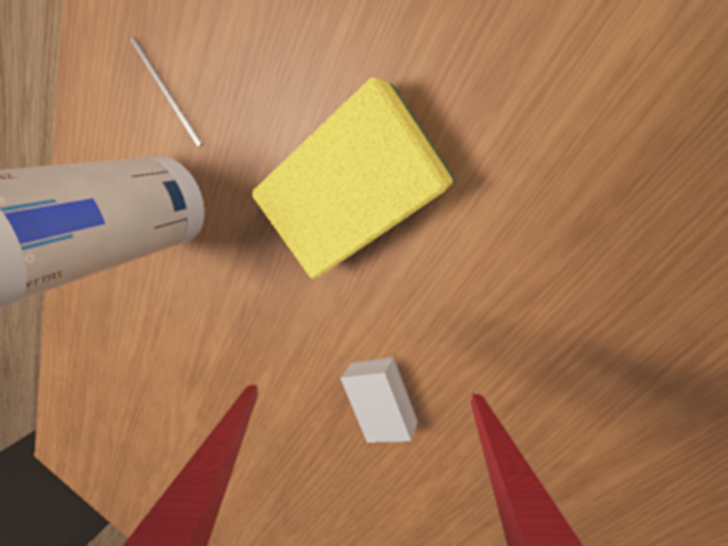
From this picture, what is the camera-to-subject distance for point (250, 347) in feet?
0.978

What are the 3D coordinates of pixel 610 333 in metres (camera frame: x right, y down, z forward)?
(0.127, 0.031, 0.197)

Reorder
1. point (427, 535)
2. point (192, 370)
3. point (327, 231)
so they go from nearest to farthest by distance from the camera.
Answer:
point (327, 231)
point (427, 535)
point (192, 370)

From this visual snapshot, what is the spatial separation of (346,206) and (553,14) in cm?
12.2

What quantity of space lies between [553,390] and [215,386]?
10.34 inches

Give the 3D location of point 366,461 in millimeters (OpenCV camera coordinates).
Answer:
(2, 144, 294)

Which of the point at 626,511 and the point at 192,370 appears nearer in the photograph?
the point at 626,511

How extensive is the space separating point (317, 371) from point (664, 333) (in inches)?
8.19

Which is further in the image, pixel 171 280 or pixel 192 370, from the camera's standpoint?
pixel 192 370

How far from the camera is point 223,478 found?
12.3cm

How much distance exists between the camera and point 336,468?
1.015ft

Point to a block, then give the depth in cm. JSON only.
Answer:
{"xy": [380, 400], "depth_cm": 24.5}

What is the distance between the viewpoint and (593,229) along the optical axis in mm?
184

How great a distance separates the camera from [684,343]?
18.6cm

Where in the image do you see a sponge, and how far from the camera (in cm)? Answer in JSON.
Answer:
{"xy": [353, 178], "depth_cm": 19.1}

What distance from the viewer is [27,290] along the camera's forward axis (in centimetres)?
18.3

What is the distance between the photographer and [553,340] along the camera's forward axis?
0.209 meters

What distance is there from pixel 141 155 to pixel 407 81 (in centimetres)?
19.8

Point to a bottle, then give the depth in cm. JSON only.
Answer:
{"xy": [90, 219], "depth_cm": 19.7}

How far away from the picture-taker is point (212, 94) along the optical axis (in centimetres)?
23.5
